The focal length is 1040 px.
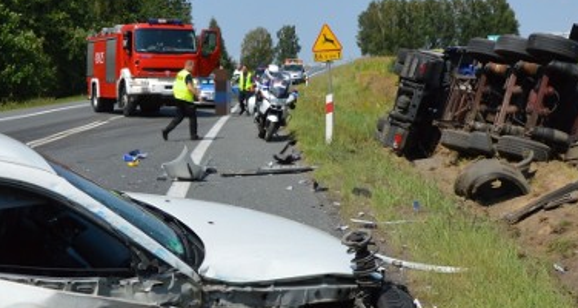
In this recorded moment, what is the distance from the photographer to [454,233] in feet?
31.7

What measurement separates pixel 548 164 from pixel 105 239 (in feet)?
32.2

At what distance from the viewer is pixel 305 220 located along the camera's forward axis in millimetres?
10813

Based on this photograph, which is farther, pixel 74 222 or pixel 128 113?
pixel 128 113

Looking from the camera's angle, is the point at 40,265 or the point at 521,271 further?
the point at 521,271

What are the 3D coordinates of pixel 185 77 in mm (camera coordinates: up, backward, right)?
(1479, -20218, -2026)

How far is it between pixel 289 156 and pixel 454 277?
831 centimetres

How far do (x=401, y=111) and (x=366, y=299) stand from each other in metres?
11.8

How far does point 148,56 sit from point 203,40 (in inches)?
65.0

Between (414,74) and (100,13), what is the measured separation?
54.6 m

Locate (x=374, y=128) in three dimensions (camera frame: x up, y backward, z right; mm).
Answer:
(488, -20627, 1662)

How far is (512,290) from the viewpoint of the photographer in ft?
25.1

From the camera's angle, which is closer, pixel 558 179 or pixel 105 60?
pixel 558 179

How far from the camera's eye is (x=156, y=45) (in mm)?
29983

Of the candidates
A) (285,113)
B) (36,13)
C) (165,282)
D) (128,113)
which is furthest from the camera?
(36,13)

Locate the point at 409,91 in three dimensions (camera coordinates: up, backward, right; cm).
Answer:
(97, -1670, 190)

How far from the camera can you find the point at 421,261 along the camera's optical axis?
8.82m

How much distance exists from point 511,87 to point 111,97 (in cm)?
1893

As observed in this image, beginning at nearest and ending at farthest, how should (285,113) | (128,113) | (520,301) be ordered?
(520,301) → (285,113) → (128,113)

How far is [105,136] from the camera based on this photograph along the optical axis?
70.8 ft

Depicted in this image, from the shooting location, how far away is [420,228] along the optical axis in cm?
1004

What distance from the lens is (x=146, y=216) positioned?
526 cm

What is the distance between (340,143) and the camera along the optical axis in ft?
58.6
